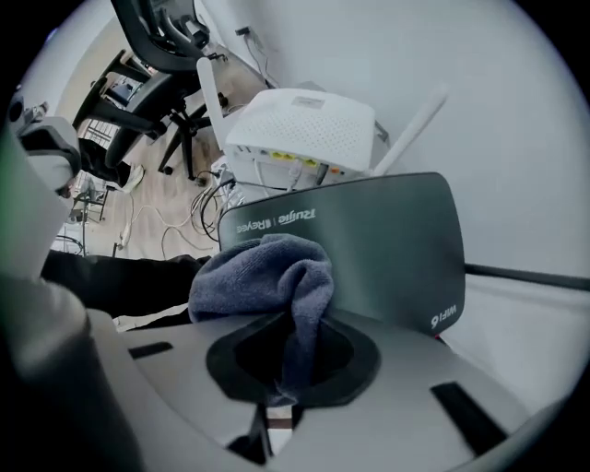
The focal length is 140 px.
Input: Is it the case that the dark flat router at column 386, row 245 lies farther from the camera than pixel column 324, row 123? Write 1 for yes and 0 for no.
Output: 0
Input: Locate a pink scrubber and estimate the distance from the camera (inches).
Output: I'd need a view that shows the pink scrubber, and this one doesn't.
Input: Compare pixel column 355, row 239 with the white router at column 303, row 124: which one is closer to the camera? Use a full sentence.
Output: Of pixel column 355, row 239 and the white router at column 303, row 124, nearest the camera position is pixel column 355, row 239.
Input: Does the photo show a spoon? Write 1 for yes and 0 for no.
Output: 0
